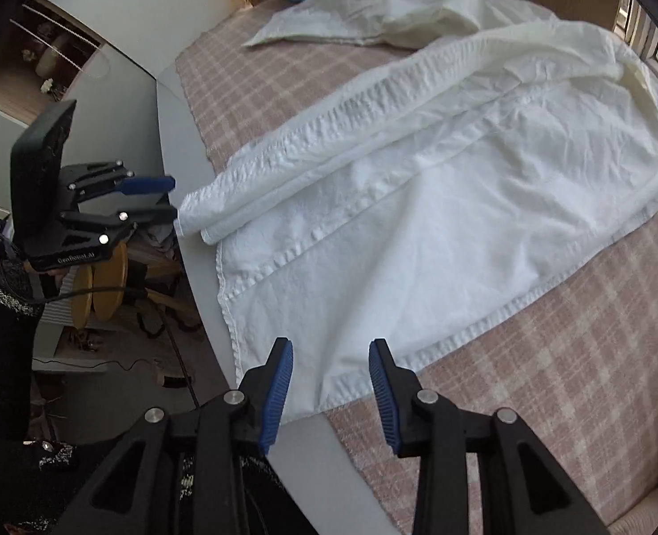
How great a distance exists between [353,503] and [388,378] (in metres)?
0.152

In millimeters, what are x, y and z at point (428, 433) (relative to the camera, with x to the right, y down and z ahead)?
(28, 47, 63)

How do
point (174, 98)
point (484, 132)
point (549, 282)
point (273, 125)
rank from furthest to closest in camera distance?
1. point (174, 98)
2. point (273, 125)
3. point (484, 132)
4. point (549, 282)

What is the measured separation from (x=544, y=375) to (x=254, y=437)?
0.574 feet

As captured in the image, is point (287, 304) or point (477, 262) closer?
point (477, 262)

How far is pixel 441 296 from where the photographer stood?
162 millimetres

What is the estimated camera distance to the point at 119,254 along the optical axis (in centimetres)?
71.1

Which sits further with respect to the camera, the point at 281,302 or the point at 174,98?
the point at 174,98

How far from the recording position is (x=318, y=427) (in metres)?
0.172

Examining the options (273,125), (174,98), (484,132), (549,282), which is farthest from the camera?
(174,98)

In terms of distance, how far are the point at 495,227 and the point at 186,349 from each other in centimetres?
120.3

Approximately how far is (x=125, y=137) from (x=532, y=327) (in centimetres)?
93.2

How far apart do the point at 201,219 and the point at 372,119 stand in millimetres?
165

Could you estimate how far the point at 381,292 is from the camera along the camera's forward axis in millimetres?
170

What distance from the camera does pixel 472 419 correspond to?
0.217ft

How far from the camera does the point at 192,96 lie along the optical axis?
0.339m

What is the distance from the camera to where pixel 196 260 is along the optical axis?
24.5cm

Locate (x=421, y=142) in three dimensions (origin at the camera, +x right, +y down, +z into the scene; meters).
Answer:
(0.068, -0.092, 0.179)

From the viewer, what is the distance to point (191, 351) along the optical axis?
1.021m

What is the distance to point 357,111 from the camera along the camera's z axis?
17.9 cm

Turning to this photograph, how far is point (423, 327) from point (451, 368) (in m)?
0.033

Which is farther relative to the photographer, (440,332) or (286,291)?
(286,291)

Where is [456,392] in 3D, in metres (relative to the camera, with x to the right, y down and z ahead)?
(0.082, 0.079, 0.147)
